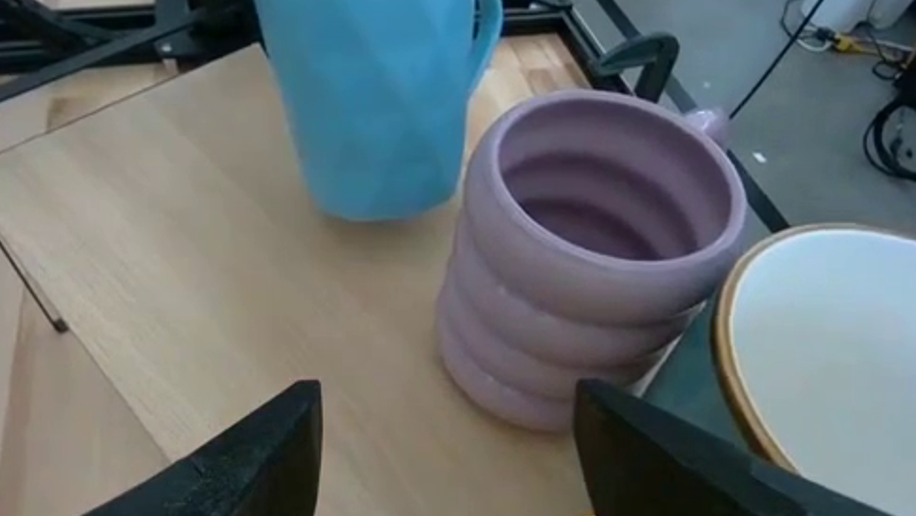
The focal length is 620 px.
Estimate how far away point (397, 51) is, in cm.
23.0
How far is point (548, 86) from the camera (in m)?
0.633
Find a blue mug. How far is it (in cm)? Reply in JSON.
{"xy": [346, 59], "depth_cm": 22.9}
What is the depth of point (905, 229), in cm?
176.2
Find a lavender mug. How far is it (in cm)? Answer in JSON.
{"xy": [601, 218], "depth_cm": 23.6}
